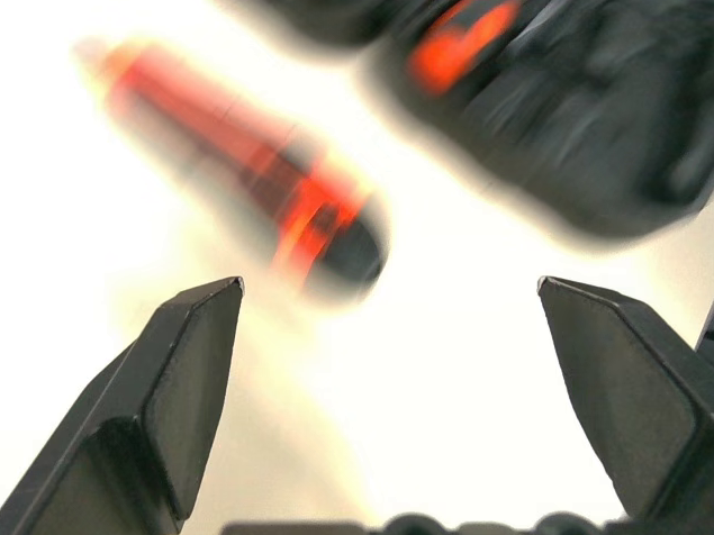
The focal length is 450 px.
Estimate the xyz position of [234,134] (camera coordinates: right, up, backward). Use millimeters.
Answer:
(-45, 49, -162)

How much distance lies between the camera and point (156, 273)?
0.481 ft

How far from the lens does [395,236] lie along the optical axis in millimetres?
166

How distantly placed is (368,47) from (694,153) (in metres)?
0.14

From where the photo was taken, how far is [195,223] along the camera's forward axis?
155 mm

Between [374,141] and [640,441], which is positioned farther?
[374,141]

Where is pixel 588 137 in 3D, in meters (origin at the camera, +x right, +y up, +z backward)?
(0.096, 0.054, -0.184)

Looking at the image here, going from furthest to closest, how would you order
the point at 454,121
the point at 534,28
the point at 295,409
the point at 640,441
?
the point at 534,28 > the point at 454,121 > the point at 295,409 > the point at 640,441

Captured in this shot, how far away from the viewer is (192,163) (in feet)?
0.52

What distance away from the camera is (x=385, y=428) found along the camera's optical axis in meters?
0.14

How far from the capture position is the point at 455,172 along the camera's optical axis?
180 mm

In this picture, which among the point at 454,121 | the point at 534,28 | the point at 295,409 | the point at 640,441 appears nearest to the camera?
the point at 640,441

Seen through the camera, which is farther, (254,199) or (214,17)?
(214,17)

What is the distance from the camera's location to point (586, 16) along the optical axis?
0.21 metres

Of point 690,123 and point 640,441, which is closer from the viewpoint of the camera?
point 640,441

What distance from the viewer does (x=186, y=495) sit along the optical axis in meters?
0.07

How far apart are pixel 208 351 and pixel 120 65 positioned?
14.6 centimetres

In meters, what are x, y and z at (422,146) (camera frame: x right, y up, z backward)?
(0.027, 0.049, -0.182)

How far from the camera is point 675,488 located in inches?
2.45

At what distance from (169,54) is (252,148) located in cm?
6.1

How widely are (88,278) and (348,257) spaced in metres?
0.09

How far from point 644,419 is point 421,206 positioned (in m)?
0.12

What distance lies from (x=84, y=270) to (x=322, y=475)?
0.10 metres
